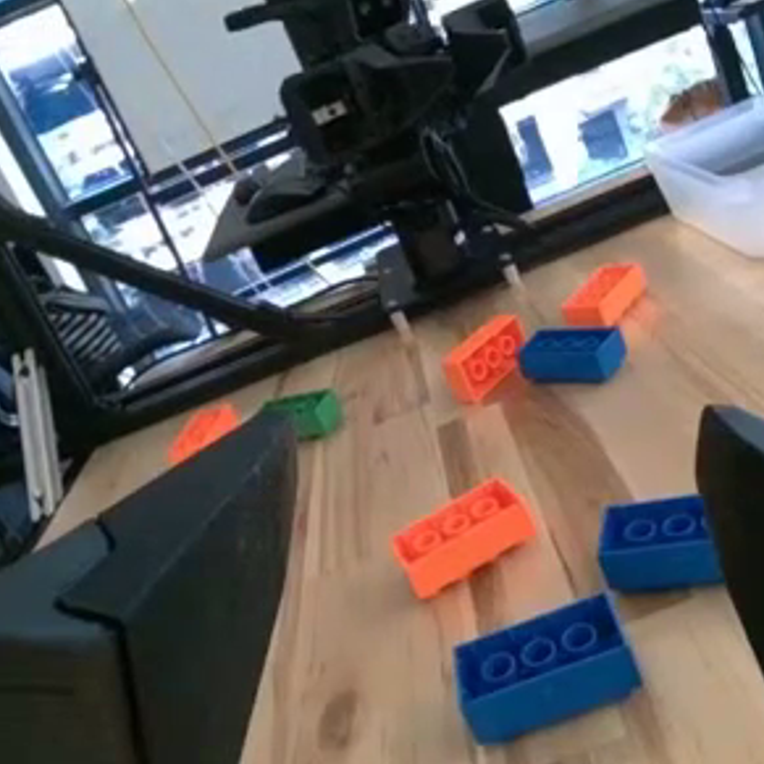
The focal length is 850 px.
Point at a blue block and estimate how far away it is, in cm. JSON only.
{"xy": [547, 670], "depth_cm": 31.0}
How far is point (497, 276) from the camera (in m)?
0.768
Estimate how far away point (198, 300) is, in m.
0.759
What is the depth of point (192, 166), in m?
3.514
